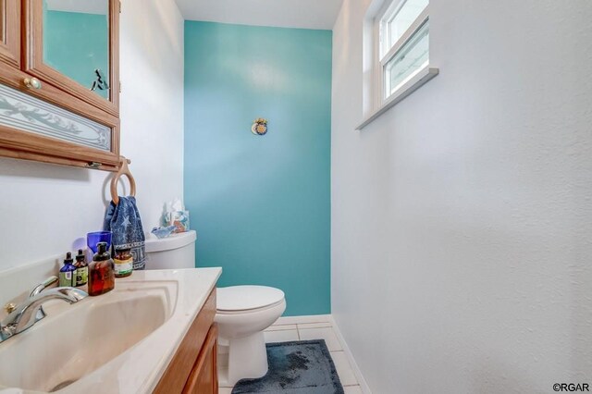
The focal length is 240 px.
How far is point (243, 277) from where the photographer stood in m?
1.99

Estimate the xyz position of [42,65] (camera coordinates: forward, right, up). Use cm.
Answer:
(63, -66, 35)

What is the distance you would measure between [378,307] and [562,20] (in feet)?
3.62

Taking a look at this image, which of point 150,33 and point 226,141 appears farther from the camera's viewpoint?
point 226,141

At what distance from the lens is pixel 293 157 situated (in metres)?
2.05

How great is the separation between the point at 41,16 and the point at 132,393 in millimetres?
929

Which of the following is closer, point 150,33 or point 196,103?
point 150,33

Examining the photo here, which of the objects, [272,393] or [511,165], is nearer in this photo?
[511,165]

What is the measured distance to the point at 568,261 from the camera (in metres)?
0.41

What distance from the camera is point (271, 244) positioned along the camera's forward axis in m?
2.02

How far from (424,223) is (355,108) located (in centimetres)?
95

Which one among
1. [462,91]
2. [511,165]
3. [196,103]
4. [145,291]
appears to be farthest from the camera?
[196,103]

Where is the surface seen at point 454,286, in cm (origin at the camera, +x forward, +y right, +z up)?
(66, 44, -25)

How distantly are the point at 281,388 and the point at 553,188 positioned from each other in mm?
1518

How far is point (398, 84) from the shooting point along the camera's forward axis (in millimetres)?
1191

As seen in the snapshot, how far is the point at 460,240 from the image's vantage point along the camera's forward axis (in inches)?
25.2

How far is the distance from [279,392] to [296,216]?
3.85 feet

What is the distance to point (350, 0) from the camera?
1617mm

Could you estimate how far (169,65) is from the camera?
5.52 ft

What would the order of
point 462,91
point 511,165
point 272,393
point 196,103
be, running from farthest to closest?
point 196,103
point 272,393
point 462,91
point 511,165

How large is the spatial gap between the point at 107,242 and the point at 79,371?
0.44 meters

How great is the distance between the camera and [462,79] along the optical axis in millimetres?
628

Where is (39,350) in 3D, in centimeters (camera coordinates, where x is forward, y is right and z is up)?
(56, -60, -36)
